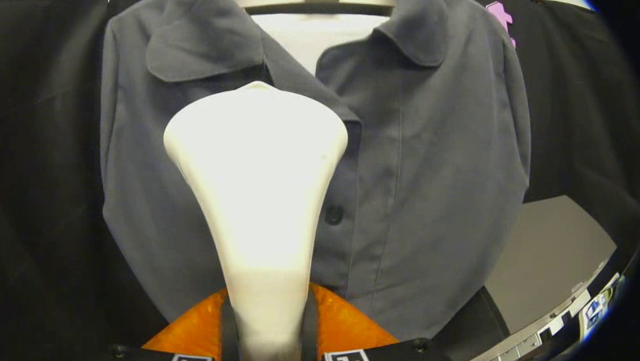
<question>the camera and the garment steamer at x=257, y=202 less than 2 in apart?</question>
<answer>no</answer>
<question>From the spot at x=455, y=36, how far is the shirt at x=407, y=145?</question>
<answer>As the crow flies, the spot at x=455, y=36 to the shirt at x=407, y=145 is 5.1 in.</answer>
<question>what is distance of the spot at x=472, y=151 to the camera</question>
<answer>The distance from the camera to the spot at x=472, y=151 is 7.9 in.</answer>
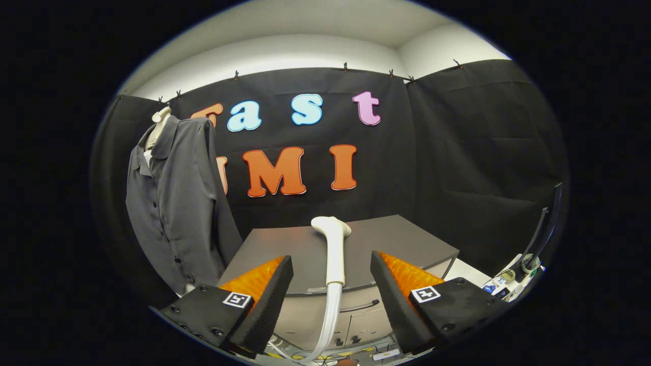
<question>the camera and the spot at x=417, y=127 less than 100 in apart?</question>
<answer>yes</answer>
<question>From the spot at x=240, y=260, how far is the spot at x=353, y=92?</question>
<answer>As the crow flies, the spot at x=240, y=260 to the spot at x=353, y=92 is 52.0 in.</answer>
<question>what is distance of the spot at x=240, y=260 to the camera</question>
<answer>The distance from the camera to the spot at x=240, y=260 is 13.6 in.</answer>
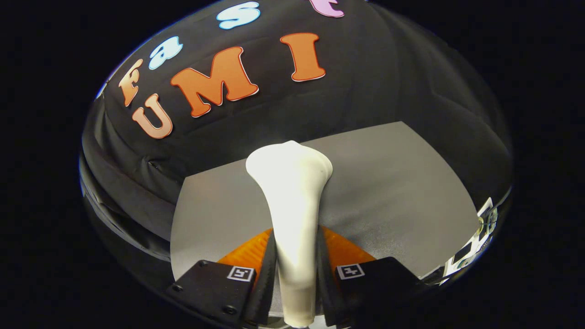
<question>the camera and the spot at x=188, y=151 less than 50 in apart?</question>
<answer>yes</answer>
<question>From the spot at x=315, y=107, how far is the spot at x=344, y=111?</question>
<answer>As the crow flies, the spot at x=315, y=107 to the spot at x=344, y=111 is 7.9 in.</answer>
<question>what is distance of the spot at x=373, y=91 to the camera</question>
<answer>The distance from the camera to the spot at x=373, y=91 is 28.8 in.</answer>
